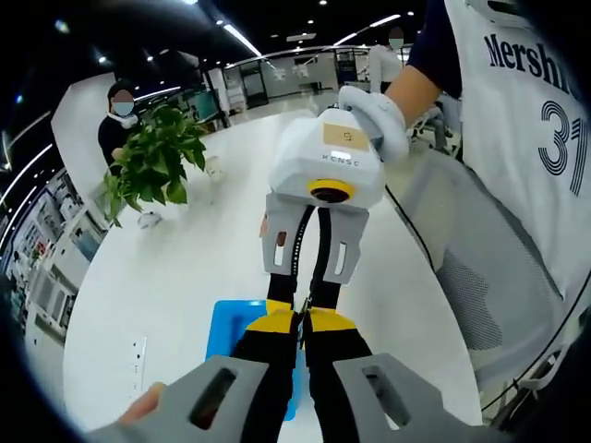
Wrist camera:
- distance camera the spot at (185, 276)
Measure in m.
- Approx. 0.366 m.
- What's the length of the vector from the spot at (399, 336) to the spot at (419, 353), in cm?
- Approx. 4.5 cm.
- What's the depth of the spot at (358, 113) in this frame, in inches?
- Approx. 4.2 in.
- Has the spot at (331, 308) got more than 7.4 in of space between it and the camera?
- Nope.
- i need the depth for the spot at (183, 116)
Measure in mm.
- Approx. 419 mm.
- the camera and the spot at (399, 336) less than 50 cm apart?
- Yep.
